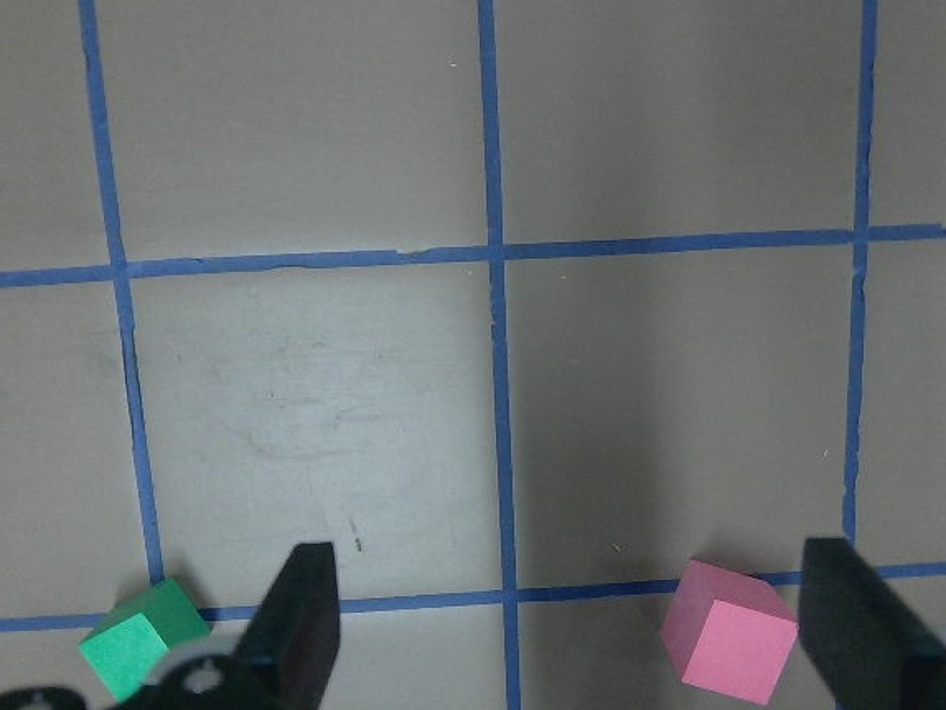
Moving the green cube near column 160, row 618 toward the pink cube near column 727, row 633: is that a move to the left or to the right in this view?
right
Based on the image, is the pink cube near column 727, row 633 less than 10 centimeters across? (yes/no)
yes
